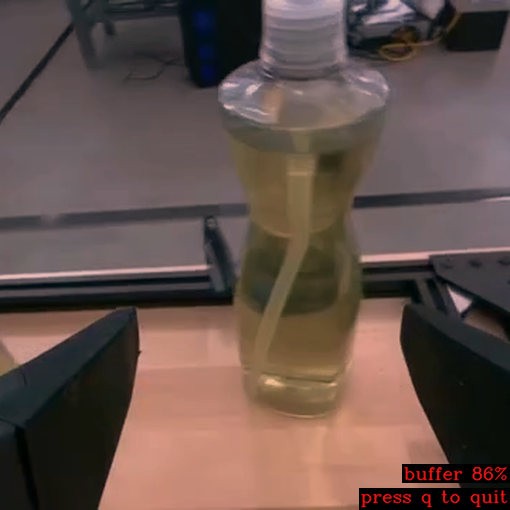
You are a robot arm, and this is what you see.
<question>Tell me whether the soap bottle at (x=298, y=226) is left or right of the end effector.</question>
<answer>Right</answer>
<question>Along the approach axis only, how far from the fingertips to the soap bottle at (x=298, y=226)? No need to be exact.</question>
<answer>Roughly 90 mm</answer>
